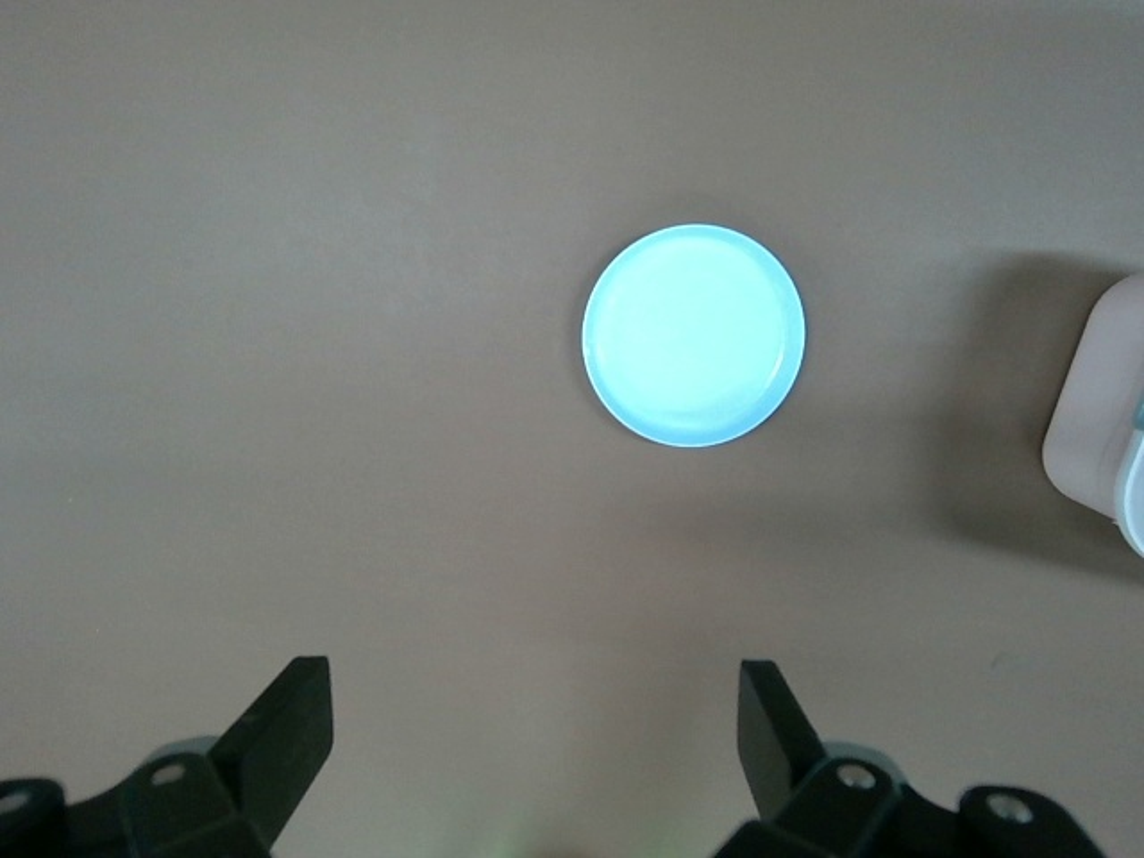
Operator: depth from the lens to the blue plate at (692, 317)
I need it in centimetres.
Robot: 59
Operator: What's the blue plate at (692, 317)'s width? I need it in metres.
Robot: 0.18
